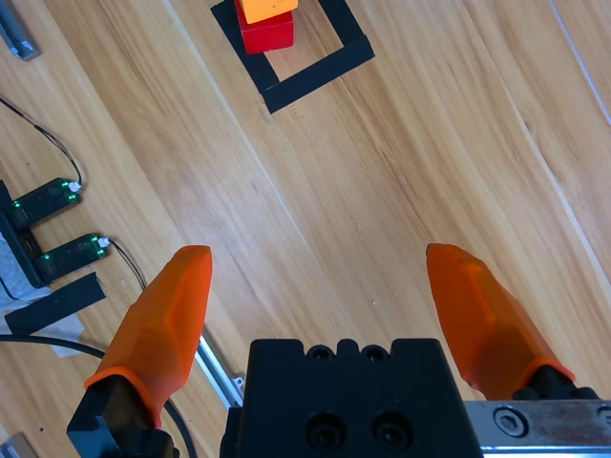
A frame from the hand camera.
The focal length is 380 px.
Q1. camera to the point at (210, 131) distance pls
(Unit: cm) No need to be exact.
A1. 32 centimetres

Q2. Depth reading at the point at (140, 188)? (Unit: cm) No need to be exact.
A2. 32 centimetres

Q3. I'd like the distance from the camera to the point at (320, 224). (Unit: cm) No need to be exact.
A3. 33 centimetres

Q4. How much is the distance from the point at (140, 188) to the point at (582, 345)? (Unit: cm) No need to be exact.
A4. 42 centimetres

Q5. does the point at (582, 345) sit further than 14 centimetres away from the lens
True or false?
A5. true

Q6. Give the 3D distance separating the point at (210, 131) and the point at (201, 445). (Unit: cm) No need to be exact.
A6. 28 centimetres

